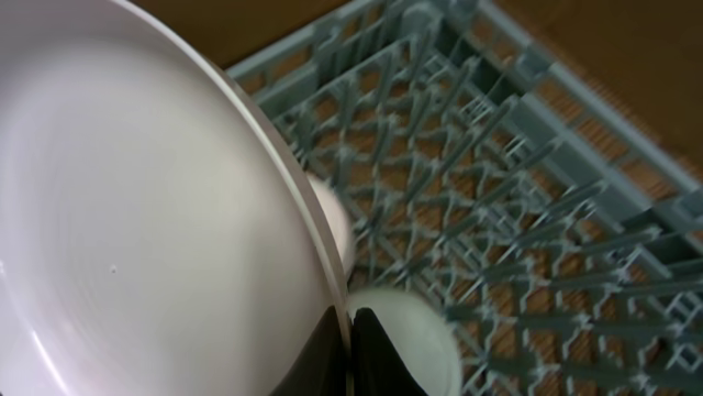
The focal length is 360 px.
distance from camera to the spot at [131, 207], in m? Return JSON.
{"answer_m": 0.132}
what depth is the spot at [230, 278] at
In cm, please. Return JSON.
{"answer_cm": 12.4}
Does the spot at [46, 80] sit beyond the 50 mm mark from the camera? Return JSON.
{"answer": true}
